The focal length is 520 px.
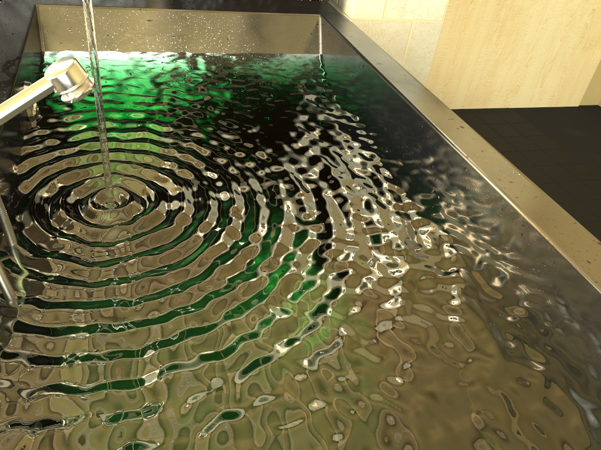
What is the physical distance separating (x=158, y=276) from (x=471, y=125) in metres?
2.57

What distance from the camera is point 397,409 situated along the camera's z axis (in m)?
0.71

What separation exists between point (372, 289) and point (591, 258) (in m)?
0.36

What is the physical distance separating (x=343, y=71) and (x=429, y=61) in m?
1.07

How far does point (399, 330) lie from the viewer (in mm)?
827

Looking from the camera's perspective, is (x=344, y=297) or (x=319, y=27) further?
(x=319, y=27)

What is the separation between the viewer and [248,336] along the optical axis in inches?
30.7

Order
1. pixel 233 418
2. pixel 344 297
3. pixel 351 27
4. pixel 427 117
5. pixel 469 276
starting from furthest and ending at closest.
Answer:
1. pixel 351 27
2. pixel 427 117
3. pixel 469 276
4. pixel 344 297
5. pixel 233 418

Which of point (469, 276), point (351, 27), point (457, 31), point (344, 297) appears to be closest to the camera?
point (344, 297)

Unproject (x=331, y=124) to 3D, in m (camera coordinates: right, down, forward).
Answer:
(0.08, -0.25, 1.37)

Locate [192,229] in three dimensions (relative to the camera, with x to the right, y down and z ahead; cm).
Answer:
(-20, 2, 96)

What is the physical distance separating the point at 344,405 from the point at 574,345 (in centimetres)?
41

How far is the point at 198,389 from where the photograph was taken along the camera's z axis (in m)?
0.70

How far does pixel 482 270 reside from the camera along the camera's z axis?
97cm

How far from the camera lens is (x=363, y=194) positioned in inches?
44.6

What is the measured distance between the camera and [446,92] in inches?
121

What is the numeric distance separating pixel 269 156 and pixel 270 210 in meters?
0.21

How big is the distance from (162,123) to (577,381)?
3.35 ft

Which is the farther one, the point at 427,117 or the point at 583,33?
the point at 583,33

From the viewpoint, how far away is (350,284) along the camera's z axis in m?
0.90

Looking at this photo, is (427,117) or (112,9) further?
(112,9)

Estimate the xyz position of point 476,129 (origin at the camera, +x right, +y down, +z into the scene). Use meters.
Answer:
(1.01, -0.50, 2.98)

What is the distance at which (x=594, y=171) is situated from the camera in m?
2.75
